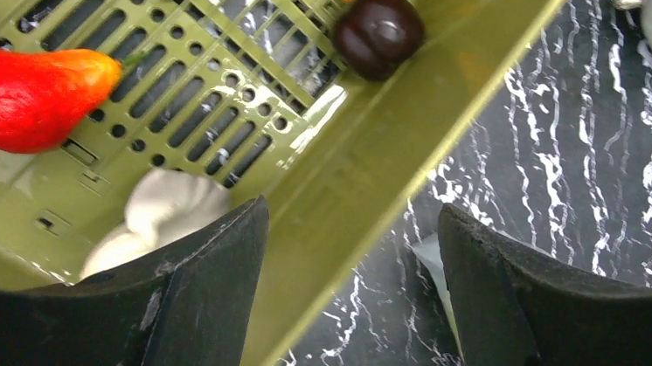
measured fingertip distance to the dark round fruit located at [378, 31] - 145 millimetres
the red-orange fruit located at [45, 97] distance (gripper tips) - 178 millimetres
